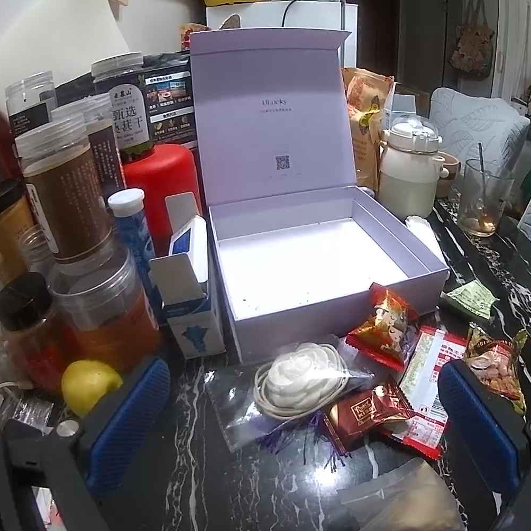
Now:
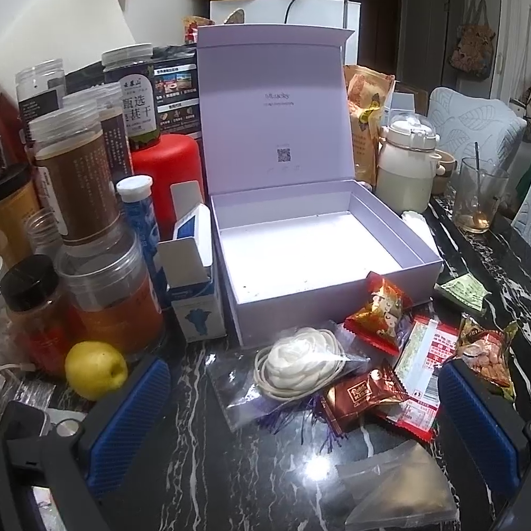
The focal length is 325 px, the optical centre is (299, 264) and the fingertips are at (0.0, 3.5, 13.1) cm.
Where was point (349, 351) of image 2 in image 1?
[352, 367]
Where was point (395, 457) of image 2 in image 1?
[400, 478]
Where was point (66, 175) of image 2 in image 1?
[55, 191]
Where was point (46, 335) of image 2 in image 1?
[42, 354]
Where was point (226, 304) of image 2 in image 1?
[224, 319]
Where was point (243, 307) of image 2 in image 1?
[242, 322]
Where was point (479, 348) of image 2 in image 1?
[488, 360]
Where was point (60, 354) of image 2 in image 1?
[56, 372]
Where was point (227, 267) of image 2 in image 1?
[224, 281]
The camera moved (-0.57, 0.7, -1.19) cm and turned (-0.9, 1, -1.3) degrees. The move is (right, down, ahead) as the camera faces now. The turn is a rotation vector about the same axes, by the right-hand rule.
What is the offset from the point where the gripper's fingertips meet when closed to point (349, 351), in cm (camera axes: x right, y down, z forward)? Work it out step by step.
Same point in image 1: (352, 367)
Lens distortion: too large to triangulate
Estimated depth: about 26.8 cm
Right of the camera: about 4.2 cm
Down from the camera: about 7.4 cm
From the fingertips = (right, down, depth) - fingertips = (4.2, 7.4, 26.8) - (0.0, 3.5, 13.1) = (4.2, 3.9, 13.7) cm
Would the fingertips close on that exact spot? no
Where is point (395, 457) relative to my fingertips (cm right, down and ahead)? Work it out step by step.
Same point in image 1: (400, 478)
Lens distortion: too large to triangulate
Estimated depth: about 19.8 cm
Right of the camera: about 6.9 cm
Down from the camera: about 14.0 cm
From the fingertips = (right, down, depth) - fingertips = (6.9, 14.0, 19.8) - (0.0, 3.5, 13.1) = (6.9, 10.5, 6.7) cm
Would the fingertips close on that exact spot? no
